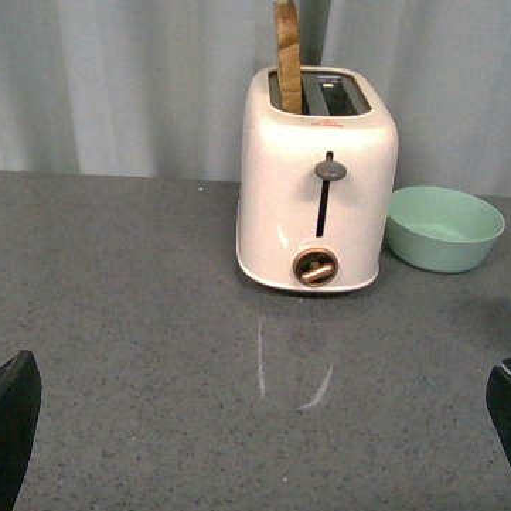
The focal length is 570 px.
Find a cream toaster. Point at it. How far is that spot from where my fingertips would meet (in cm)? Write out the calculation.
Where the fingertips would meet: at (258, 376), depth ≈ 10.2 cm
Cream toaster: at (317, 167), depth ≈ 43.8 cm
Forward = object depth − fingertip depth = 43.8 − 10.2 = 33.6 cm
Right of the fingertips ≈ 7.5 cm
Down from the fingertips ≈ -9.1 cm
Straight-line distance = √(forward² + right² + down²) = √(33.6² + 7.5² + (-9.1)²) = 35.6 cm
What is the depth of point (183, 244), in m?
0.61
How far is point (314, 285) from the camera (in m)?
0.50
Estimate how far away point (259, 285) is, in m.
0.55
